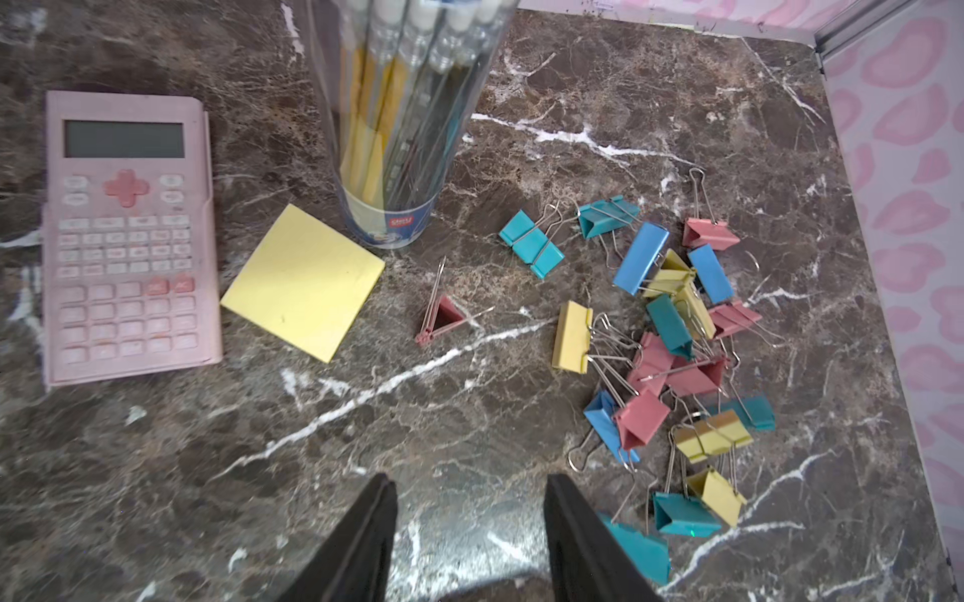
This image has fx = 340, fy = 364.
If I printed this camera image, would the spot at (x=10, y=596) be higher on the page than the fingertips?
No

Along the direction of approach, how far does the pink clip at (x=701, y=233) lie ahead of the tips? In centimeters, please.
25.4 cm

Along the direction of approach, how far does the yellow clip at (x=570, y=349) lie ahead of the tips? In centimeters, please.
16.0 cm

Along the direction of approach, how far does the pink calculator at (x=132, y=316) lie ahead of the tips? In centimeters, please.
10.8 cm

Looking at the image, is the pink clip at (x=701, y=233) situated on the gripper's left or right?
Right

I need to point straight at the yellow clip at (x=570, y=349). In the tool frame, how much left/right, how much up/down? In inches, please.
3.1 in to the right and 2.6 in down

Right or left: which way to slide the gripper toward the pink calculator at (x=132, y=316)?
Left

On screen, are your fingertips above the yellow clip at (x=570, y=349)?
No

